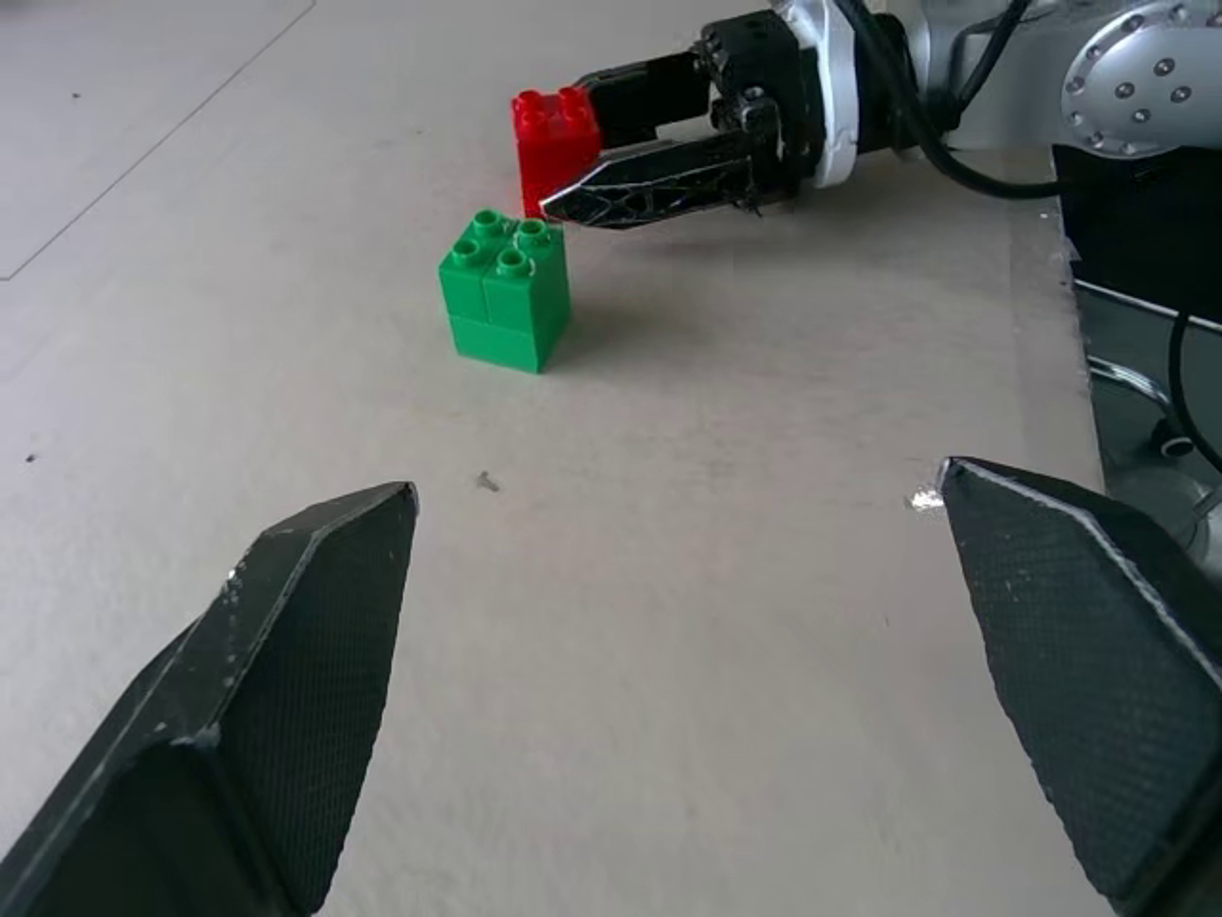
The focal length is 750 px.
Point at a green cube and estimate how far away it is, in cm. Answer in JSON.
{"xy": [506, 287], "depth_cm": 23.1}
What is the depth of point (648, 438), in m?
0.24
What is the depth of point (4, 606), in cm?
21.0
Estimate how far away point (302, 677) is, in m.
0.07
